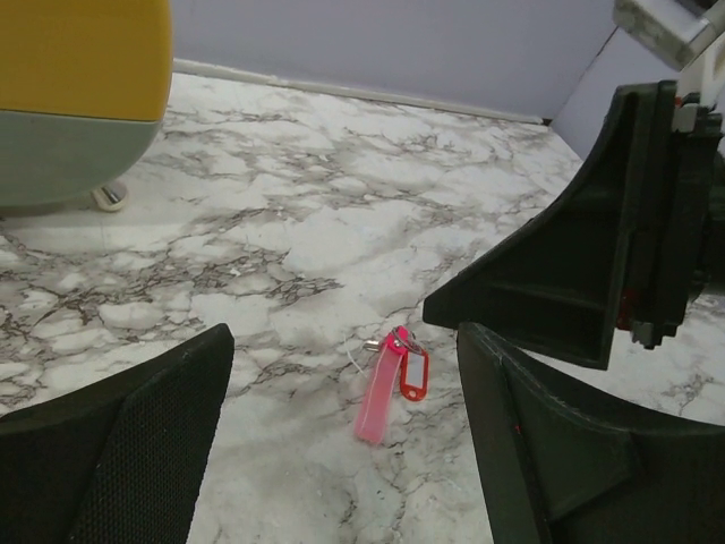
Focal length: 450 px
1. How much farther into the scene does the surface at (433, 35) lie than the surface at (662, 226)?
48.9 centimetres
2. Is the surface at (484, 210) nearer to the point the photo was taken from than the surface at (39, 35)? (Y/N)
N
3. Where along the depth axis is the surface at (564, 193), counting from the camera?
16.4 centimetres
4. distance from camera to the surface at (143, 22)?
24.9 centimetres
5. Please report the distance between the lens and the surface at (100, 18).
24.0 centimetres
6. Between the surface at (564, 193) and the surface at (433, 35), what's the distance?
58.2 centimetres
7. How much distance lies between the surface at (143, 22) and the surface at (484, 210), point to point?
41.5 centimetres
